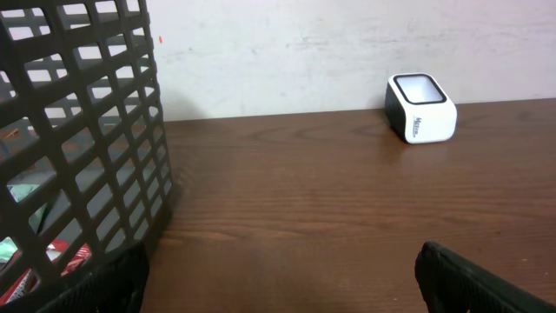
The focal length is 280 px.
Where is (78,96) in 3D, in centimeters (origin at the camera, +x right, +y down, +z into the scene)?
(-12.5, -3.8, 17.3)

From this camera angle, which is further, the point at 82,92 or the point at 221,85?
the point at 221,85

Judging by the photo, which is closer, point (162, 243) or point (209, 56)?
point (162, 243)

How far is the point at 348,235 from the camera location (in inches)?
12.62

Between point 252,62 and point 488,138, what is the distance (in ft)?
1.49

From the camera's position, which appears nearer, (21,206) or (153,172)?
(21,206)

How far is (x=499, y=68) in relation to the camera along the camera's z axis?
0.58 meters

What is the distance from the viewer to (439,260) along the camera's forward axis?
0.267 feet

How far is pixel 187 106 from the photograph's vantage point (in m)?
0.61

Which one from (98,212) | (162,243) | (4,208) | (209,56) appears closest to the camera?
(4,208)

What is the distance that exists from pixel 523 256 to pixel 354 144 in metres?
0.27

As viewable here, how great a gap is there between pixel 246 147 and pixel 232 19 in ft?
0.79

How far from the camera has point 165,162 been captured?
1.069ft

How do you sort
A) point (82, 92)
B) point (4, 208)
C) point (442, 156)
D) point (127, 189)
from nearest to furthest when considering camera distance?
point (4, 208), point (82, 92), point (127, 189), point (442, 156)

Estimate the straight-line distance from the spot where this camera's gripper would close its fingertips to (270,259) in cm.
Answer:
21.7

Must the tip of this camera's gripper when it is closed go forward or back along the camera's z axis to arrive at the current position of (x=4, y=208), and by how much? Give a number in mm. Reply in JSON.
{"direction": "forward", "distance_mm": 36}

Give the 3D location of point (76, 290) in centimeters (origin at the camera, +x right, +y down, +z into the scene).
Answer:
(-4.7, 3.1, 6.4)

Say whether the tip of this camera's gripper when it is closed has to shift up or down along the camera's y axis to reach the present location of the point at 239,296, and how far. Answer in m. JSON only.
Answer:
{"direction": "down", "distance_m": 0.097}

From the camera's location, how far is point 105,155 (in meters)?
0.20

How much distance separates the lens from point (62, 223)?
0.557 feet

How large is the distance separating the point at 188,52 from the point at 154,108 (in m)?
0.30

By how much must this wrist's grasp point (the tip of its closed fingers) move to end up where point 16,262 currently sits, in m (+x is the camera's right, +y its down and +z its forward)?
(-0.130, 0.019, 0.044)

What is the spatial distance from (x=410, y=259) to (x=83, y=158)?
30.1 centimetres

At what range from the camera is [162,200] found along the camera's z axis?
1.055 ft

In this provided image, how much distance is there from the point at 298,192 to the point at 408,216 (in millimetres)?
142

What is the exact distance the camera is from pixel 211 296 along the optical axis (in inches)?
10.45

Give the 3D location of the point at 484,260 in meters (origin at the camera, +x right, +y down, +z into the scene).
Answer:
(0.207, 0.104, 0.282)
